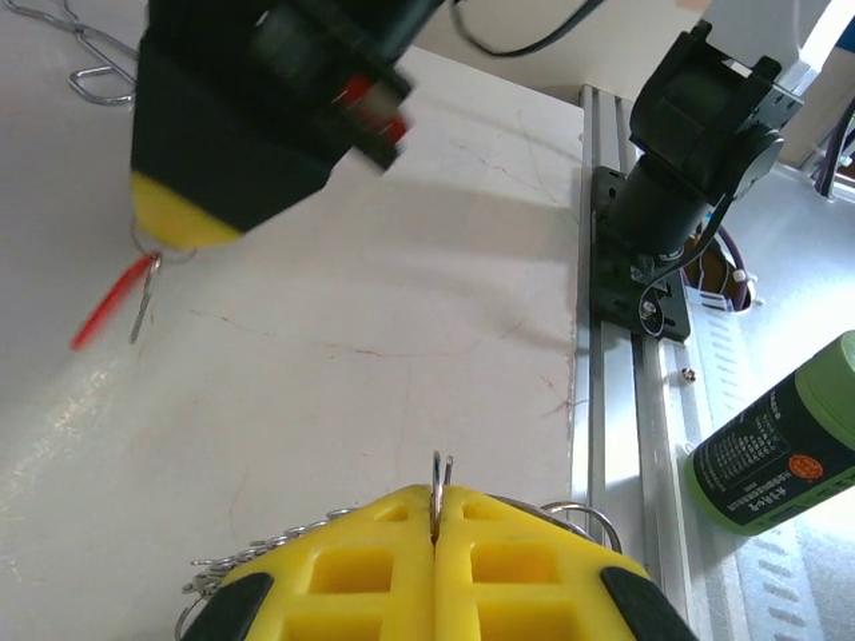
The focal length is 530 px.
Prompt: Moving forward 8 centimeters along where it's aimed, does the hand stay short of the red key at column 108, row 305?
A) No
B) Yes
Response: B

Prompt: How far is the red key at column 108, row 305 laterally from where the fingertips are?
A) right 16.2 centimeters
B) left 16.2 centimeters
Response: B

